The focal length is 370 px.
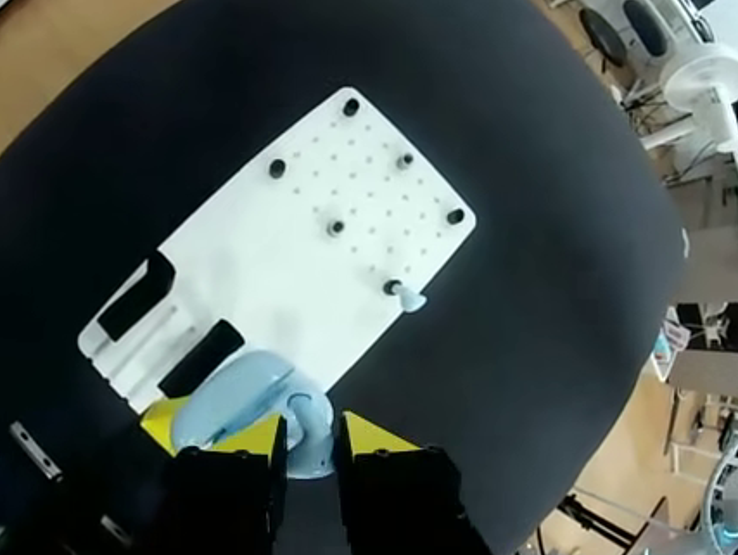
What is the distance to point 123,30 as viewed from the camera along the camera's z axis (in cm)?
85.8

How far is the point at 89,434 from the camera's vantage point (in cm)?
19.9

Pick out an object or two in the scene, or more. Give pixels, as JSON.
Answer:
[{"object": "case", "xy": [246, 396]}]

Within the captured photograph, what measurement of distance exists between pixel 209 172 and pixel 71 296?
143mm

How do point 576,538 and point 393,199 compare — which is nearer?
point 393,199

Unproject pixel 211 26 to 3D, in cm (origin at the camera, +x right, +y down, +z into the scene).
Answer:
(-13.3, -22.8, 25.0)

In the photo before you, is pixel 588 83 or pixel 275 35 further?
pixel 588 83

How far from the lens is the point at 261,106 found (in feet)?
0.849

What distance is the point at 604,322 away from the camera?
0.357 metres

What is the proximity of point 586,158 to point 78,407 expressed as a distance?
563 millimetres

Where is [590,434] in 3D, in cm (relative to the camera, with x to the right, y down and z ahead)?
(26.8, 18.1, 34.7)

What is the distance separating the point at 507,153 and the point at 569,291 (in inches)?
6.00

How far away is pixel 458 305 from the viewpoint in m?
0.296

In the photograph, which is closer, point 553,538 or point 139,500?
point 139,500

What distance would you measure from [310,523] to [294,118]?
0.326 metres

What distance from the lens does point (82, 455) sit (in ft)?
0.637

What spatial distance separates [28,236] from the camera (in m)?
0.194

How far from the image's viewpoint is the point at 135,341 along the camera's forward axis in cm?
21.5
